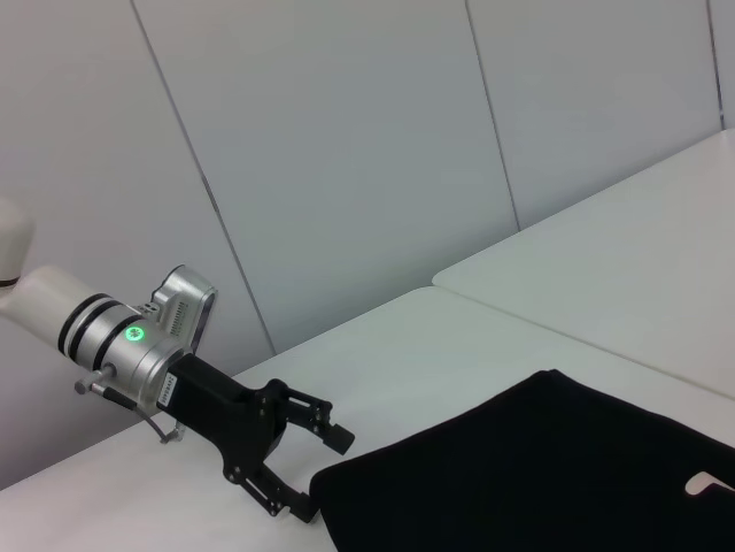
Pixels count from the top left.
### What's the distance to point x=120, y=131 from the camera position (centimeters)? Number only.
77.1

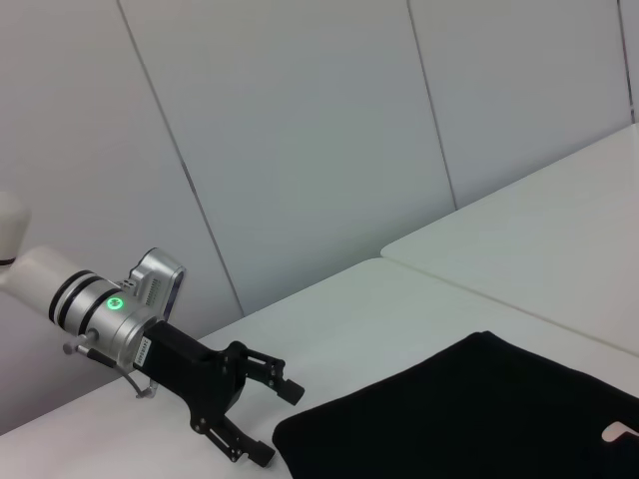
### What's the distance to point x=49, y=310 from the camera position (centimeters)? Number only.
51.0

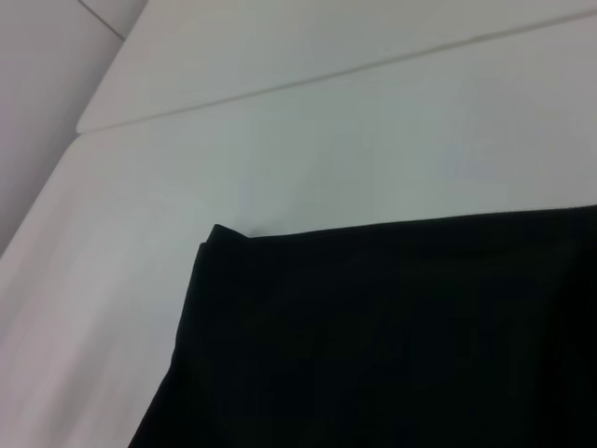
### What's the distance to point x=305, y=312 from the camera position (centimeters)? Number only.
31.4

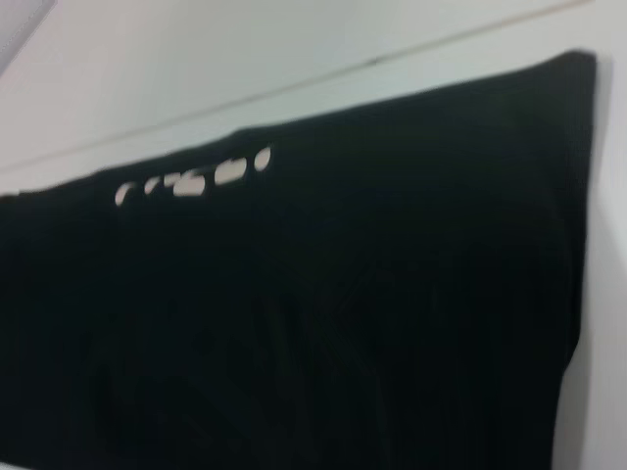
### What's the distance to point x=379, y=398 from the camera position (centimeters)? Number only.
24.8

